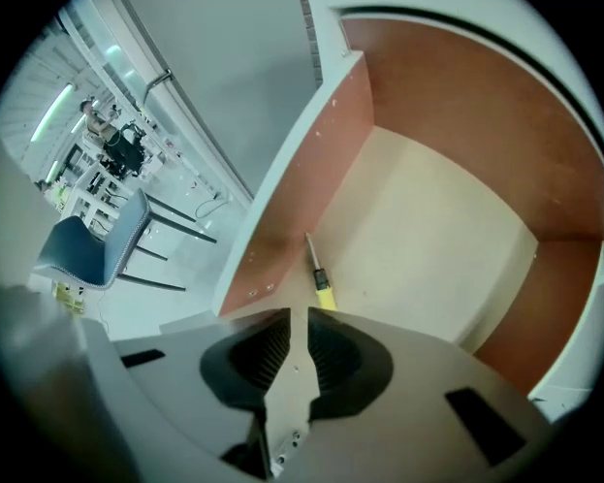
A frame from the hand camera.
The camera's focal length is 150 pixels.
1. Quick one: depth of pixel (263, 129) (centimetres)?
43.7 cm
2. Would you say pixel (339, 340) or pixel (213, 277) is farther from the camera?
pixel (213, 277)
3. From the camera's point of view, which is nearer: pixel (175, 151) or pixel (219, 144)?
pixel (219, 144)
